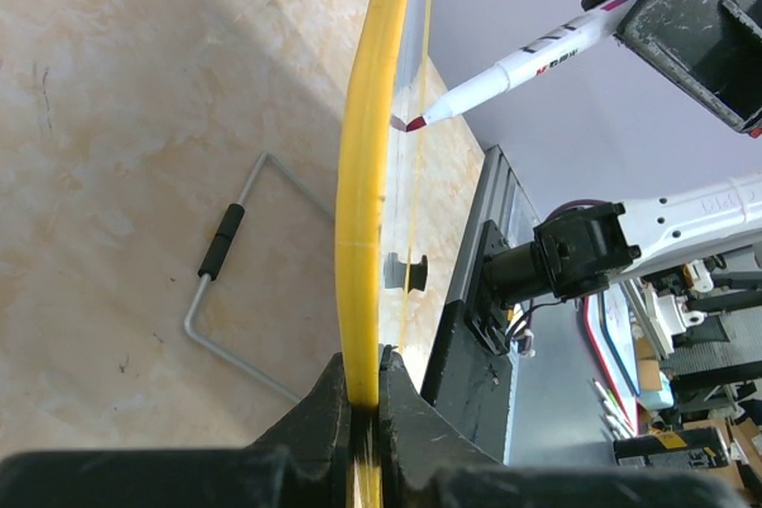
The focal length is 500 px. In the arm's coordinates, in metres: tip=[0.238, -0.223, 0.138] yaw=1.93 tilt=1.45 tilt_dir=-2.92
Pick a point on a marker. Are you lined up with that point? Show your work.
Marker: pixel (598, 24)
Spot straight below the gripper: (157, 435)
Gap right in the image ≈ 0.013 m
Gap up in the image ≈ 0.095 m
Image right, in the arm's axes = (cos(yaw), sin(yaw)) = (cos(1.93), sin(1.93)) = (-0.352, 0.936)
Image up, in the arm's axes = (-sin(yaw), cos(yaw)) = (-0.936, -0.352)
Move = gap right × image right + gap up × image up = 0.013 × (-0.352, 0.936) + 0.095 × (-0.936, -0.352) = (-0.093, -0.021) m
Target = tip + move = (0.238, -0.223) + (-0.093, -0.021) = (0.145, -0.244) m
Distance to move = √((-0.093)² + (-0.021)²) = 0.095 m
Lined up (within 0.02 m)? 0.095 ≥ 0.02, so no
